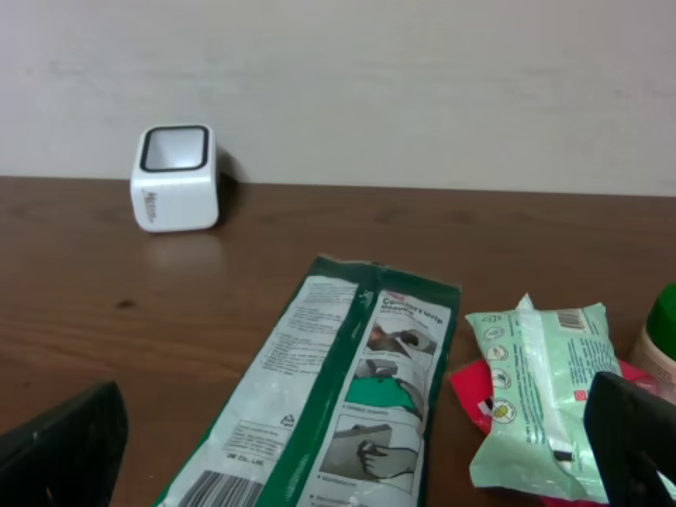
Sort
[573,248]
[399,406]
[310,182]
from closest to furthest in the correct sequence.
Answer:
1. [399,406]
2. [573,248]
3. [310,182]

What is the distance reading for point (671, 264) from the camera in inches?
17.60

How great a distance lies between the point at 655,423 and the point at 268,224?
0.470m

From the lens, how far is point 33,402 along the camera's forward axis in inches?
12.17

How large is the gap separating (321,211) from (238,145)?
0.145m

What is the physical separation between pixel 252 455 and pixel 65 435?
0.201m

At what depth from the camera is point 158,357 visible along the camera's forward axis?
1.128 ft

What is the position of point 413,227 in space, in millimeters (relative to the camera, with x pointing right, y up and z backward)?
(85, 29, -513)

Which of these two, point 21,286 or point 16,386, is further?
point 21,286

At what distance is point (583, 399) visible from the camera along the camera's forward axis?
222 mm

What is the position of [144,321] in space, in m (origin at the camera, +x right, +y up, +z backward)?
(-0.159, -0.056, -0.378)

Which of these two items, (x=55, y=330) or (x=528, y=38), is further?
(x=528, y=38)

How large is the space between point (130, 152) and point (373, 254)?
36.7 cm

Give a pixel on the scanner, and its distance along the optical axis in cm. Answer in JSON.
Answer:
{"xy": [176, 179], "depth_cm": 46.8}

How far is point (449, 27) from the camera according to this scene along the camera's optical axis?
19.42 inches

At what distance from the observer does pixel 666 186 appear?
56.7cm

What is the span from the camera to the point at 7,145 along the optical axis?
615mm

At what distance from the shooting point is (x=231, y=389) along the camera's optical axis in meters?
0.316
